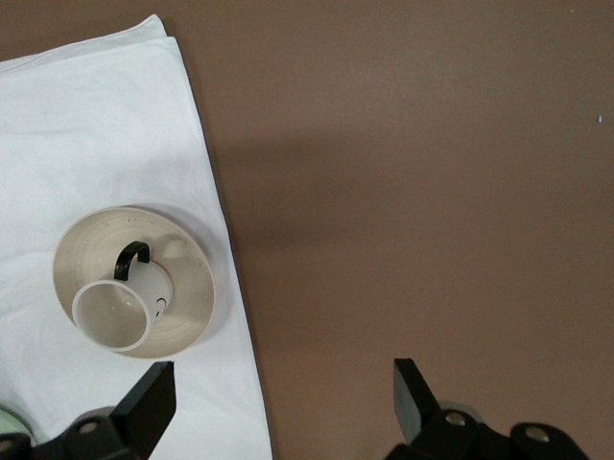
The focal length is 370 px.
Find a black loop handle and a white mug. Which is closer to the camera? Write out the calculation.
Black loop handle: pixel (139, 248), depth ~ 46.5 cm
White mug: pixel (116, 310), depth ~ 52.0 cm
Depths: 46.5 < 52.0
Closer: black loop handle
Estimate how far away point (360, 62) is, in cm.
44.0
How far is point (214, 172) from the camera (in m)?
0.488
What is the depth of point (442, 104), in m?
0.448
